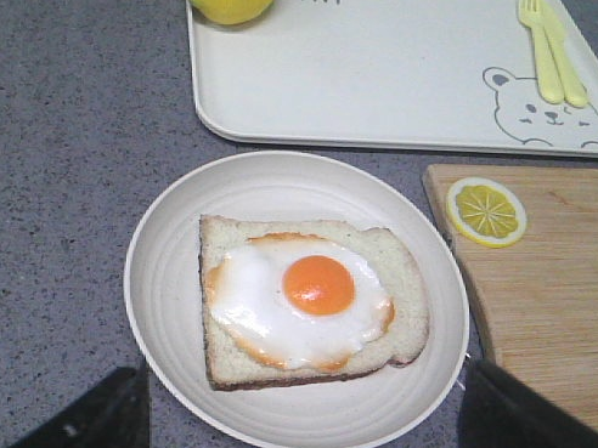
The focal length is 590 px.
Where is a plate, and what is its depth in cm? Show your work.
Position in the image: (359, 414)
Endpoints: (129, 247), (462, 358)
Span in pixels = √((462 − 129)² + (358 − 247)²) = 351 px
Actual span ≈ 19.5 cm
Distance = focal length × actual span / span in pixels = 590 × 19.5 / 351 = 32.8 cm
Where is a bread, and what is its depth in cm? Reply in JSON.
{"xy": [232, 369], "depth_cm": 30.9}
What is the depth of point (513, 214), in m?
0.418
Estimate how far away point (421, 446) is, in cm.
32.6
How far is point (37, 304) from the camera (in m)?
0.325
